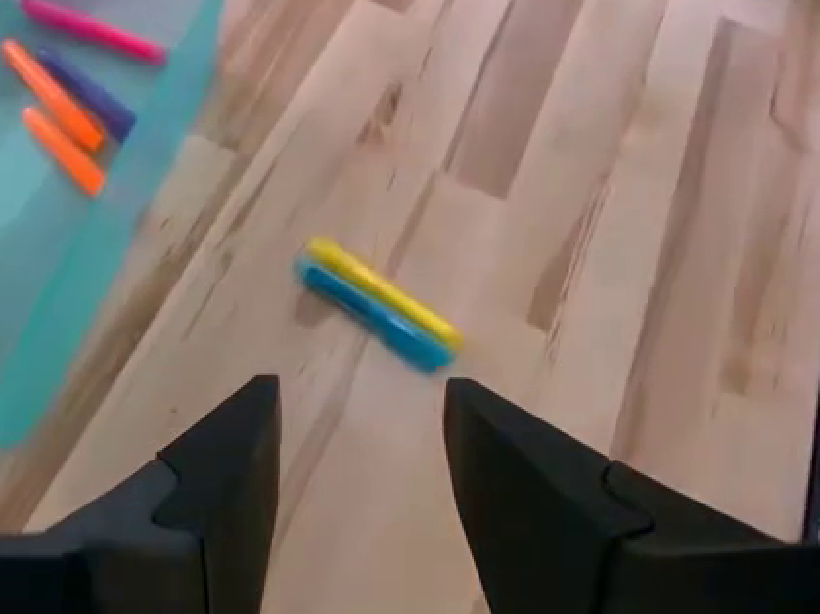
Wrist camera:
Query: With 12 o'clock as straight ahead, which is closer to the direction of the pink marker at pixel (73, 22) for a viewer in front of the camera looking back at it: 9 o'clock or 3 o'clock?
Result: 3 o'clock
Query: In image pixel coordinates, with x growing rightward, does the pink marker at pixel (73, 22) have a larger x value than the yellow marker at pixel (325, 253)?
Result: No
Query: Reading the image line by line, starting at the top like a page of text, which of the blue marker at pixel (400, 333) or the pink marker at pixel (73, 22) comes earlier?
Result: The pink marker
